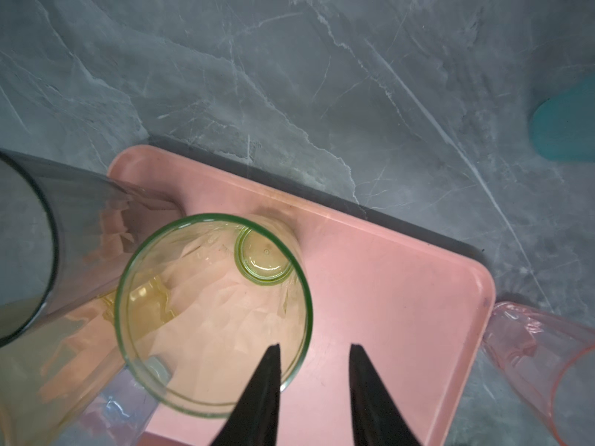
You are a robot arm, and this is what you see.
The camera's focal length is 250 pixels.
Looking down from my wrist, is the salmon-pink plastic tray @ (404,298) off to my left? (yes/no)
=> no
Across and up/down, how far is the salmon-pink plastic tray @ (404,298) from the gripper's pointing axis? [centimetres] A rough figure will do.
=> right 10 cm; down 9 cm
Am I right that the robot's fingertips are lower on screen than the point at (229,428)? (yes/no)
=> no
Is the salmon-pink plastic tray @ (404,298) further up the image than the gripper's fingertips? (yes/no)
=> yes
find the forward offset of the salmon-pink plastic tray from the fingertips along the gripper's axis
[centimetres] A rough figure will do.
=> approximately 13 cm
